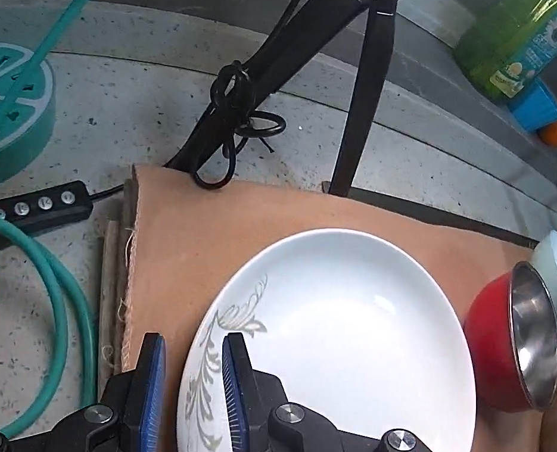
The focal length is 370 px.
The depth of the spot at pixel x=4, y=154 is 15.9 cm.
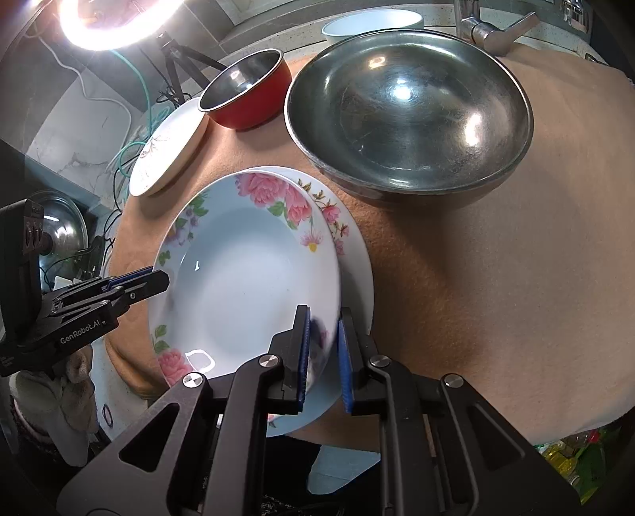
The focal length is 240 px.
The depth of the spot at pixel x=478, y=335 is 12.0 cm.
